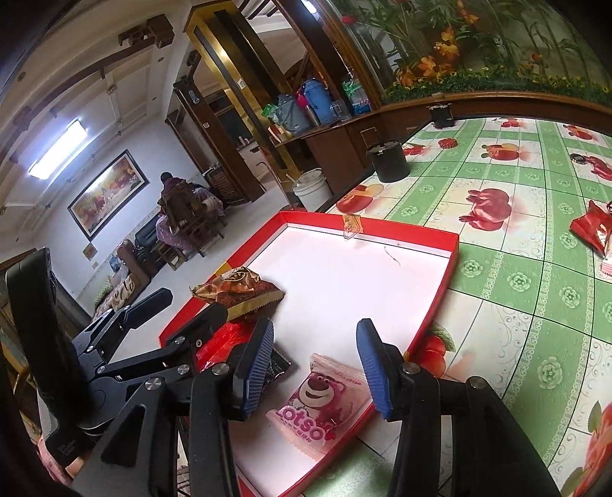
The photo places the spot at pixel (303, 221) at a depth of 33cm.
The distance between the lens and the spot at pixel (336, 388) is 13cm.
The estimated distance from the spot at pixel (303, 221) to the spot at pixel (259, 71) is 214cm.
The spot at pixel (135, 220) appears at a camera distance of 377cm.
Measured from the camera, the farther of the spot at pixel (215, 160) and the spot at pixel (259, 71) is the spot at pixel (215, 160).
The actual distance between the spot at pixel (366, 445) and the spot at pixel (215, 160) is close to 477cm.
